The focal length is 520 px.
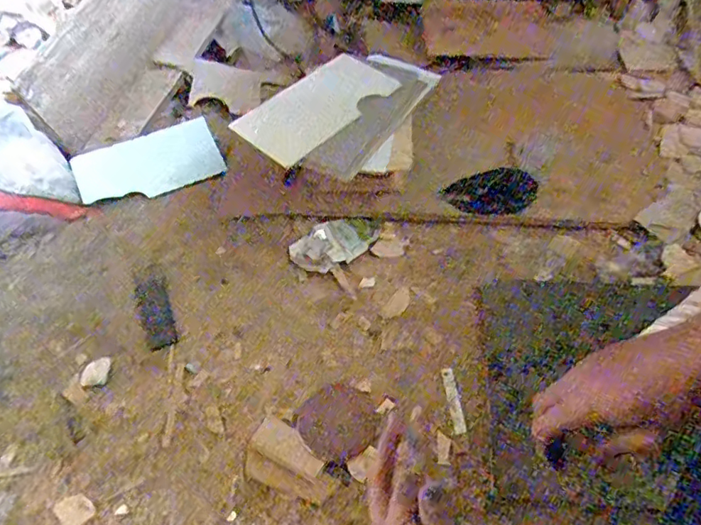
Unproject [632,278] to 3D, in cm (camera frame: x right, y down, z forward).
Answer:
(40.8, 2.3, 75.2)

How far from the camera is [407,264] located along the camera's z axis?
77.7 centimetres

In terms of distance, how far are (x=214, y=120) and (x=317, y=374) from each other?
20.46 inches

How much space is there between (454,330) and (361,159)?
288 mm

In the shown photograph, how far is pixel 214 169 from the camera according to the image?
2.916ft

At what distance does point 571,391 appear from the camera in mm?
626

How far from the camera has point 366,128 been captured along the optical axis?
76.2cm

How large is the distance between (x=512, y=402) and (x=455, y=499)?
137 mm

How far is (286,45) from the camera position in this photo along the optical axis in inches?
40.11

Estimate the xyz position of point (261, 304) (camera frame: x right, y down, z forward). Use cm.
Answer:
(-13.1, 6.1, 76.7)

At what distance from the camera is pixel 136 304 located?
79.1cm

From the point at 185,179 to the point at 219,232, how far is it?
124mm

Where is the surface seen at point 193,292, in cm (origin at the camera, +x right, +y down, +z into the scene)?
(-23.9, 4.6, 79.2)

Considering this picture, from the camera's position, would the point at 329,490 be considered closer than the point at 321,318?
Yes

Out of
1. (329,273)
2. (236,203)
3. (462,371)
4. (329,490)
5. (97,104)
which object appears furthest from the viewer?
(97,104)

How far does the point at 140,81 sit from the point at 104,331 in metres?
0.475

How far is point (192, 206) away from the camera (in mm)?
867

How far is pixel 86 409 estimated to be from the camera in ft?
2.346

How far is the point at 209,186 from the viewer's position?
34.85 inches

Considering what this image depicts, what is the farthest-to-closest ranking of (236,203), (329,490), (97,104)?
1. (97,104)
2. (236,203)
3. (329,490)

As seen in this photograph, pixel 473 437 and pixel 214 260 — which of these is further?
pixel 214 260

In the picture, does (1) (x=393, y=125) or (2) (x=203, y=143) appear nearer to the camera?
(1) (x=393, y=125)

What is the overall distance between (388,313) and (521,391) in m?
0.203
